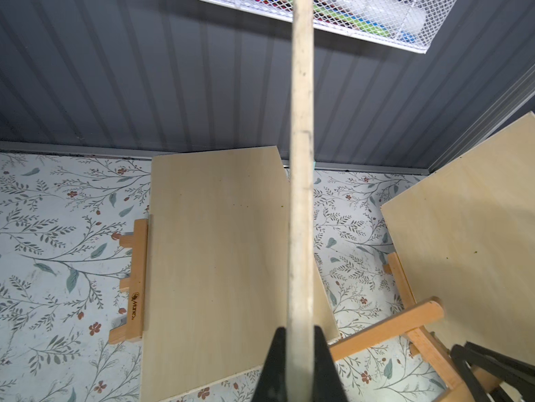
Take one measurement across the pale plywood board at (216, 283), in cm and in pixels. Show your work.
Physical size ≈ 42.3 cm
Edge pixels: (212, 383), (222, 150)
Apparent size = √((222 - 212)² + (383 - 150)²) = 233 px
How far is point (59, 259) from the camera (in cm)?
40.1
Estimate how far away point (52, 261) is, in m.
0.397
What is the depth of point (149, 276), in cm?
38.1
